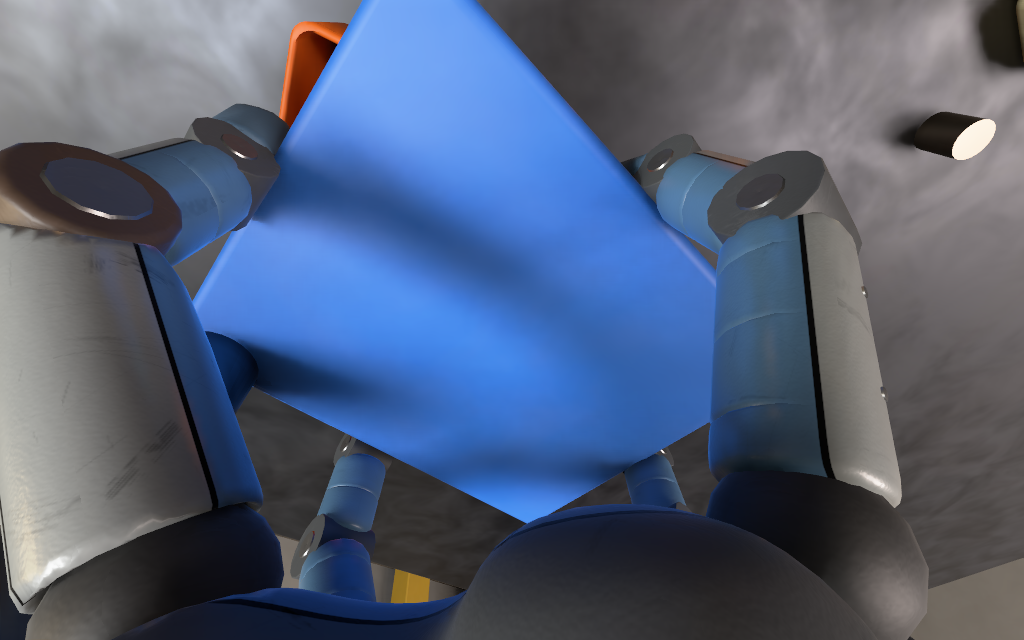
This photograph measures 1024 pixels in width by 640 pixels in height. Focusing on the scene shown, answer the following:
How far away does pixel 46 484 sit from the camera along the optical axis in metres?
0.043

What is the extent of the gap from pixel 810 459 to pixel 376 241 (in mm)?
112

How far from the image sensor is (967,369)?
0.391m

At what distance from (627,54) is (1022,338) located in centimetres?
46.7

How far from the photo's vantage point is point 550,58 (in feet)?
0.694

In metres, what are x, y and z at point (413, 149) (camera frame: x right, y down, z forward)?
(-0.026, -0.045, 0.105)

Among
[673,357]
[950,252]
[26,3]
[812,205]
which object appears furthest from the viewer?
[950,252]

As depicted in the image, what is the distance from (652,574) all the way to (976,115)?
38.0 centimetres

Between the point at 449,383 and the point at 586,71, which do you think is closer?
the point at 449,383

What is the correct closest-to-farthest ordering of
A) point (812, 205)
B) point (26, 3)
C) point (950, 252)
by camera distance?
point (812, 205) < point (26, 3) < point (950, 252)

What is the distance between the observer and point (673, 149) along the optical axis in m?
0.113

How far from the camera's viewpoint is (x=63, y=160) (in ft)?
0.204

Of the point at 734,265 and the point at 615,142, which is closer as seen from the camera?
the point at 734,265

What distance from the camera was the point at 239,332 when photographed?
0.137 m

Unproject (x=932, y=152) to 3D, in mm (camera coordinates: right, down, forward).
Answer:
(260, -103, 248)

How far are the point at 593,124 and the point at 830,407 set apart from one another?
21.9 cm

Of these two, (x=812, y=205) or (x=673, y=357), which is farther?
(x=673, y=357)

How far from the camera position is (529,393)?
155mm

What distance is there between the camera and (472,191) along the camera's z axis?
0.111 metres

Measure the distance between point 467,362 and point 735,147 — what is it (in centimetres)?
22.0

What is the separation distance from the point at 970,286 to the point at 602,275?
40.1 centimetres

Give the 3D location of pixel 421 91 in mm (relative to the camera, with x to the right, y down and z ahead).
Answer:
(-22, -55, 98)

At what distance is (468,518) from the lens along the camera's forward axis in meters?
0.476
